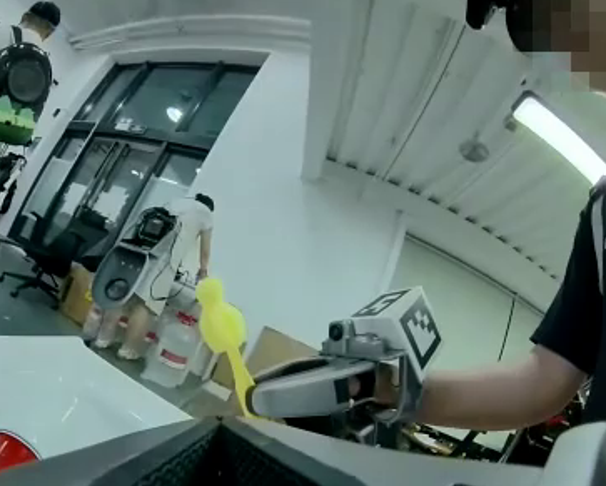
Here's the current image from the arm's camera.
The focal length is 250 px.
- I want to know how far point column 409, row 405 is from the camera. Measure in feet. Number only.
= 0.6
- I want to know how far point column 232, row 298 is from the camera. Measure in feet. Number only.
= 8.1
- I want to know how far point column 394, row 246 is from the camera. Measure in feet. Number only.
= 9.3
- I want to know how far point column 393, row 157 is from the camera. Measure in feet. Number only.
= 8.5
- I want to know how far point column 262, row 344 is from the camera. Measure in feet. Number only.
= 7.6
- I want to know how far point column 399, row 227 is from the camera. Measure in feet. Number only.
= 9.5
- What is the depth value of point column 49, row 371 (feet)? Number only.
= 0.8
